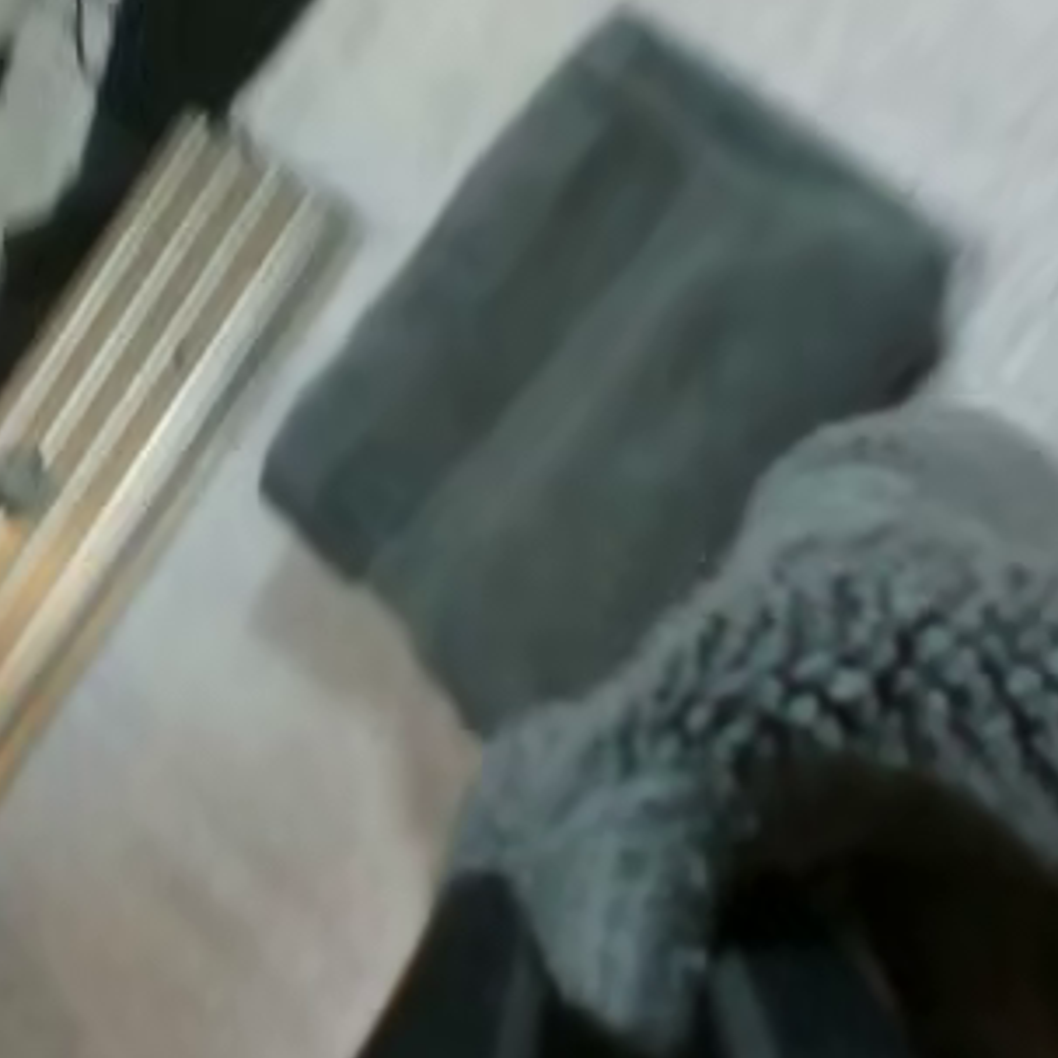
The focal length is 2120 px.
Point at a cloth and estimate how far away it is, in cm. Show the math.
Position in the image: (665, 281)
Opposite edges: (375, 587), (820, 143)
Span in pixels = √((820 − 375)² + (587 − 143)²) = 629 px
Real span ≈ 14.3 cm
Depth = focal length × real span ÷ span in pixels = 2120 × 14.3 ÷ 629 = 48.2 cm
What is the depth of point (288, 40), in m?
0.62
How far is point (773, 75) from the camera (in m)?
0.51
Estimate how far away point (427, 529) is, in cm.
48.8
